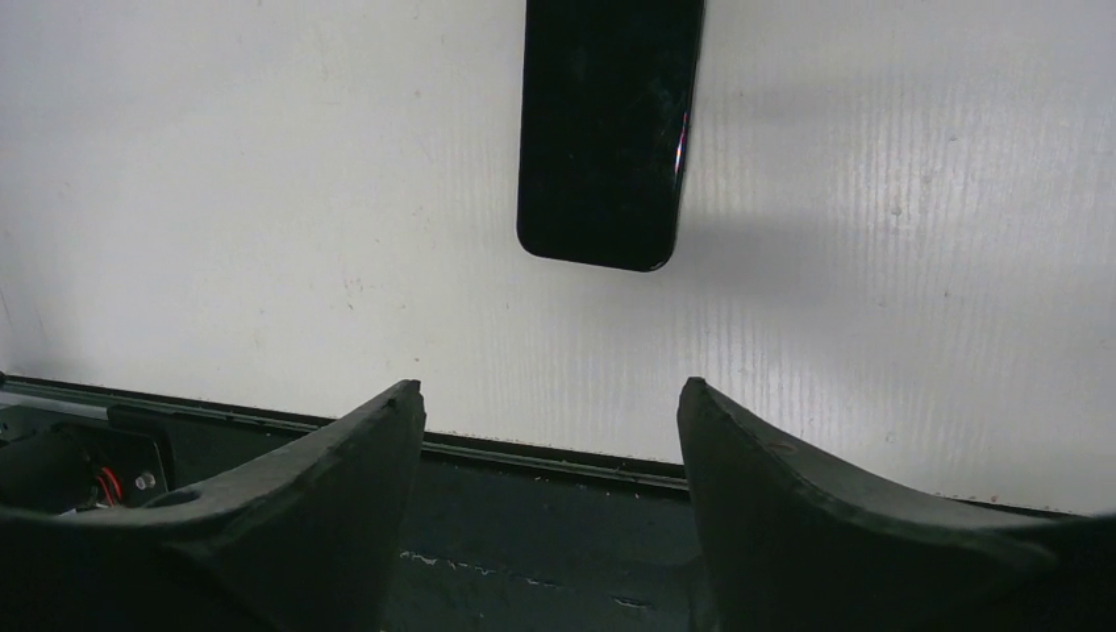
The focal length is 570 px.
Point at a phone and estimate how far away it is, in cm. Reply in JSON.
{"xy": [609, 49], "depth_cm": 22.1}
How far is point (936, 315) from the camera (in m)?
0.207
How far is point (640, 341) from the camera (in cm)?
25.4
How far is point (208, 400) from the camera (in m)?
0.380
